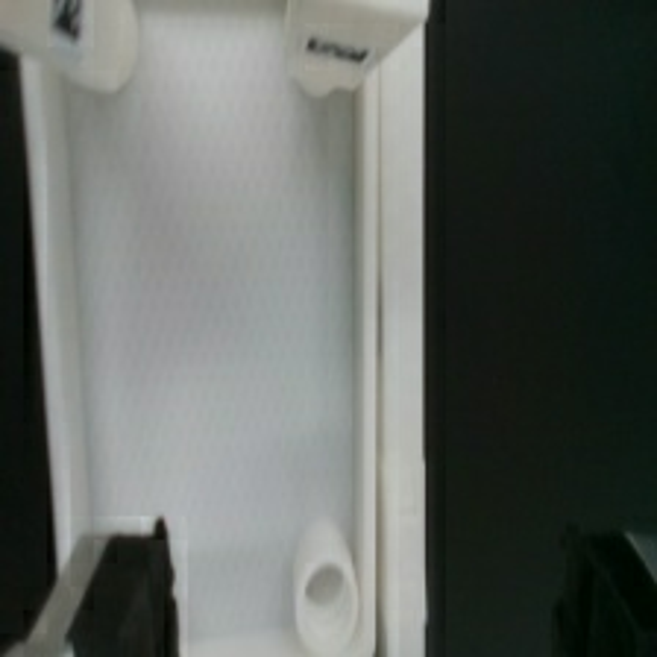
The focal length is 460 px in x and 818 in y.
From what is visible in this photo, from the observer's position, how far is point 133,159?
22.8 centimetres

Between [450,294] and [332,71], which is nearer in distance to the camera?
[332,71]

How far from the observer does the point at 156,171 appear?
0.230 m

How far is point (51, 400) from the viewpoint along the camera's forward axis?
213 millimetres

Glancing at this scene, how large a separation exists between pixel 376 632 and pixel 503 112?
17.2cm

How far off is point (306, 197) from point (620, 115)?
0.181m

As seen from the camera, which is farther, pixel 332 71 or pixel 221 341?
pixel 221 341

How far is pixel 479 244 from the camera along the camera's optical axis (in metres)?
0.259

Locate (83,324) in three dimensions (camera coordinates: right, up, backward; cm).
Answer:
(-12.4, 0.0, -23.2)

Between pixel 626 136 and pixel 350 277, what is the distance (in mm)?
165

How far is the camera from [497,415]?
0.887 ft

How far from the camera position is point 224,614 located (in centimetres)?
25.6

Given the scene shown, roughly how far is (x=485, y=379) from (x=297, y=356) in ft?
0.356

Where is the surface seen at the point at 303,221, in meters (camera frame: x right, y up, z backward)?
(-0.016, 0.030, -0.242)

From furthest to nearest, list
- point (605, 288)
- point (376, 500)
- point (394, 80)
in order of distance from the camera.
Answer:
point (605, 288), point (376, 500), point (394, 80)

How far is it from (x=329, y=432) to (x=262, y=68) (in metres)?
0.113

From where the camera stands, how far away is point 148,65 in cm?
22.4

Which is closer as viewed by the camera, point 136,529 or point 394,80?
point 394,80

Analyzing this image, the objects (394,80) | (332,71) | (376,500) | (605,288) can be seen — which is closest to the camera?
(332,71)

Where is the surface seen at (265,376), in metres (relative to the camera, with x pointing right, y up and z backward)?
(-0.036, -0.016, -0.247)

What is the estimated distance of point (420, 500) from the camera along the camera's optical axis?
0.240 meters

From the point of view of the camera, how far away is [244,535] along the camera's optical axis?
0.254 metres
